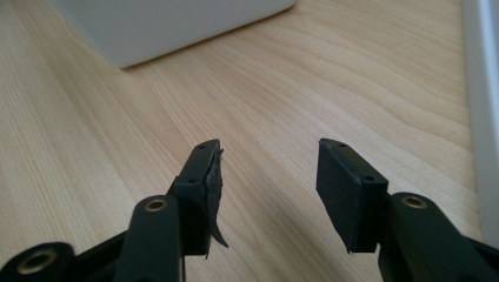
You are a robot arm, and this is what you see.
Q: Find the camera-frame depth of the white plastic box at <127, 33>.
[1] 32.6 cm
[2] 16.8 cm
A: 2
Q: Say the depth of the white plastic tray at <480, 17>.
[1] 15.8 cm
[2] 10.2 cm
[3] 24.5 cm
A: 1
